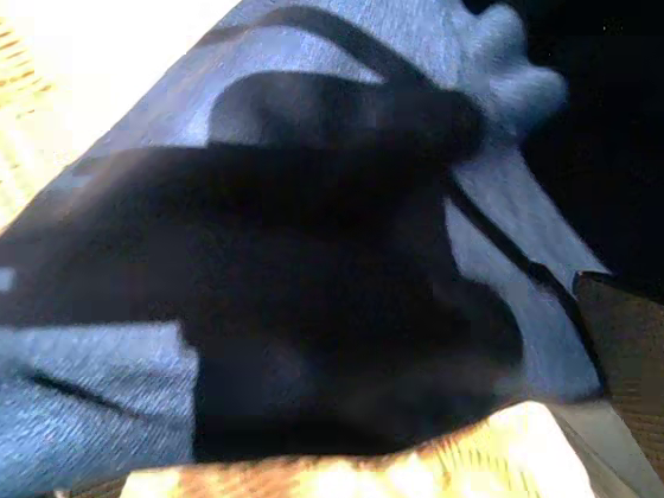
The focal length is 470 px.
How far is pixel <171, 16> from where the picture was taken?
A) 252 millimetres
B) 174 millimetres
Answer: B
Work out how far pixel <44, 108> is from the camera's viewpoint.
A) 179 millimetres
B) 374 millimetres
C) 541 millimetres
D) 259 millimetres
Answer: A
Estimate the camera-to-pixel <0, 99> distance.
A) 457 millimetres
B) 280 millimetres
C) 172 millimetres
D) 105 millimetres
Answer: C
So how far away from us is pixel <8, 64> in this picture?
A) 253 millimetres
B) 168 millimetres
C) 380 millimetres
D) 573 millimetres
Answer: B
